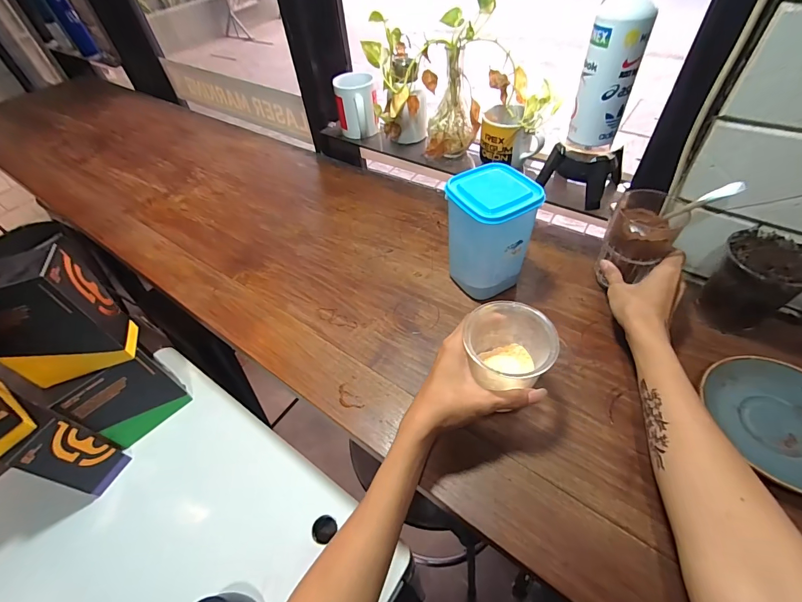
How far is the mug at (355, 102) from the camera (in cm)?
72.2
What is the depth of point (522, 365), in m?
0.355
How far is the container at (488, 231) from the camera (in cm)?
49.8
